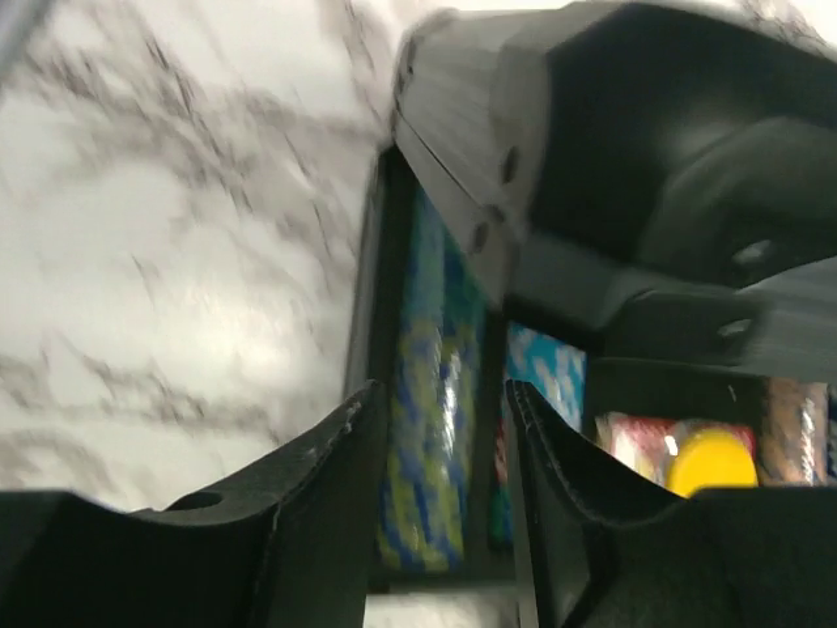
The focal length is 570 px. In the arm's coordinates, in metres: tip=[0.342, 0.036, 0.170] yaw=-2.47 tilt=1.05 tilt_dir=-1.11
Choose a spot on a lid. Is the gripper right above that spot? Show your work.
Lid: at (727, 183)
Spot straight below the gripper: (357, 395)
Offset right in the image: about 0.011 m
Offset up in the image: about 0.026 m
Image right, in the arm's axes = (cos(yaw), sin(yaw)) = (cos(-2.47), sin(-2.47)) = (-0.783, -0.622)
Image up, in the arm's axes = (-sin(yaw), cos(yaw)) = (0.622, -0.783)
Move = offset right * image right + offset up * image up = 0.011 * (-0.783, -0.622) + 0.026 * (0.622, -0.783) = (0.008, -0.027) m
Goal = tip + move = (0.342, 0.036) + (0.008, -0.027) = (0.350, 0.009) m
Length of the move = sqrt(0.008^2 + (-0.027)^2) = 0.028 m
Lined up (within 0.02 m)? 0.028 >= 0.02, so no
